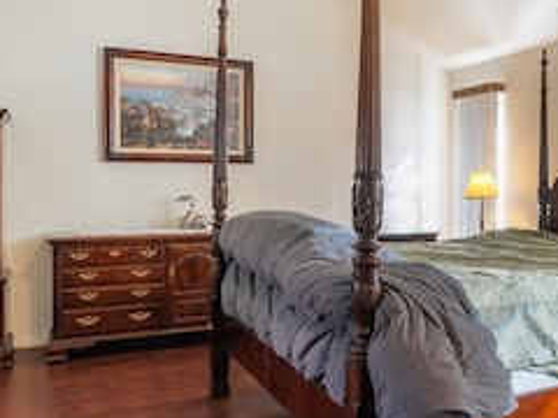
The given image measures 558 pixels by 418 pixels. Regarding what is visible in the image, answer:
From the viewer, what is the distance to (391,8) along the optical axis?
5387 millimetres

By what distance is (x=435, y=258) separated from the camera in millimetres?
3268

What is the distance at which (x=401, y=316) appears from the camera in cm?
183

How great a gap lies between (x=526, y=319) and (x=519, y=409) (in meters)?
0.31

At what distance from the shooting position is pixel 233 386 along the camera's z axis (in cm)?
399

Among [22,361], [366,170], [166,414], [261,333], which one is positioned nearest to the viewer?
[366,170]

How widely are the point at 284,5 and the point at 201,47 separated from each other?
78cm

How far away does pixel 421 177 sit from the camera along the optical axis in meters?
6.07

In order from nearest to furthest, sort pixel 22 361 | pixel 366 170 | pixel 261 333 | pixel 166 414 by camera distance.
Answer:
pixel 366 170, pixel 261 333, pixel 166 414, pixel 22 361

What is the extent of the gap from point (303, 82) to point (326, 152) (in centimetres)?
62

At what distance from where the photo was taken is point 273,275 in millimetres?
2552

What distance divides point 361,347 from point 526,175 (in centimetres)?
353

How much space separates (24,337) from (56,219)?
0.84 m

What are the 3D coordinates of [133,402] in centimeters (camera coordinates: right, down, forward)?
(-69, 101, 380)

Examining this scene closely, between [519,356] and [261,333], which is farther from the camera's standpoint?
[261,333]

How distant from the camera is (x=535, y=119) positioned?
4.80 meters

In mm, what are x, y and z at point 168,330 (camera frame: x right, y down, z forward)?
(-692, 843, 4985)

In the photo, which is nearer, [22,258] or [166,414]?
[166,414]

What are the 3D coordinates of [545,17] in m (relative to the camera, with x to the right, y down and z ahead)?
(1.88, -1.38, 4.35)

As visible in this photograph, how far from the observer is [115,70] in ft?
17.3

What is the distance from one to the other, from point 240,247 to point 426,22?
308 cm

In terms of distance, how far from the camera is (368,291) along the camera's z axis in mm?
1851

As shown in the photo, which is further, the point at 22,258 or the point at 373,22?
the point at 22,258
